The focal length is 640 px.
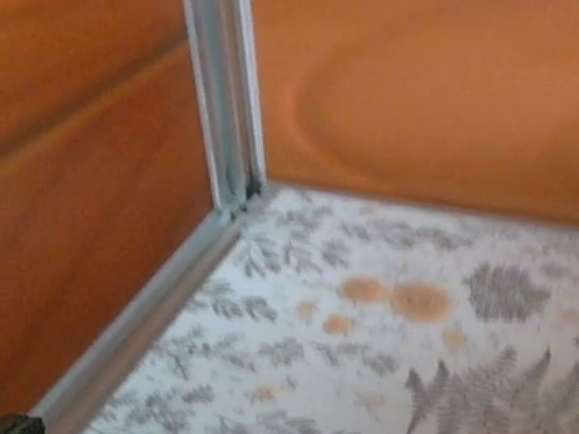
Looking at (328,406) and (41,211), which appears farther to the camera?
(41,211)

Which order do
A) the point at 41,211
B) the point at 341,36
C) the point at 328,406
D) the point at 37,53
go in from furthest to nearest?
the point at 341,36
the point at 41,211
the point at 37,53
the point at 328,406

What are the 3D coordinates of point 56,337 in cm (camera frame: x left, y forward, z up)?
(15.2, 43.4, -8.0)

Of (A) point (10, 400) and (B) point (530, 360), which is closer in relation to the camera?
(B) point (530, 360)

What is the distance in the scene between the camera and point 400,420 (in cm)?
34.2

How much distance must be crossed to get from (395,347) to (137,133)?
243mm

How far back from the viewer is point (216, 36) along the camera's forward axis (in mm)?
527

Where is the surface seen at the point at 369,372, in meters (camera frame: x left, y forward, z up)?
(-0.047, 0.373, -0.091)

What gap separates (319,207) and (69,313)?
0.21 meters

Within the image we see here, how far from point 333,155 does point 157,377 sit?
27.1 cm

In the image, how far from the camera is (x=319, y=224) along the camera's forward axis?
0.51 metres

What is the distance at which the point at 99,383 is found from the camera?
0.41 m

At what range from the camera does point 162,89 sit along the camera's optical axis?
50.1cm

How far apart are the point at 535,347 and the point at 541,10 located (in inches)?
9.44

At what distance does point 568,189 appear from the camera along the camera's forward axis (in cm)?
50.7

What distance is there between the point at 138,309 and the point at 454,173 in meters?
0.28

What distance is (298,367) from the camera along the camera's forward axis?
15.02 inches

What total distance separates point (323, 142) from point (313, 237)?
0.12m

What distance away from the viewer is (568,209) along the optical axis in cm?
51.4

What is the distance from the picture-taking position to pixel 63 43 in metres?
0.40

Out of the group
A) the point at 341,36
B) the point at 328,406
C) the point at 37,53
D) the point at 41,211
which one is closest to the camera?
the point at 328,406

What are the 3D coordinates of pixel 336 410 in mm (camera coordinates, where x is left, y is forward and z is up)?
(-26, 352, -107)

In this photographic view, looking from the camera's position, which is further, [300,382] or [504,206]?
[504,206]
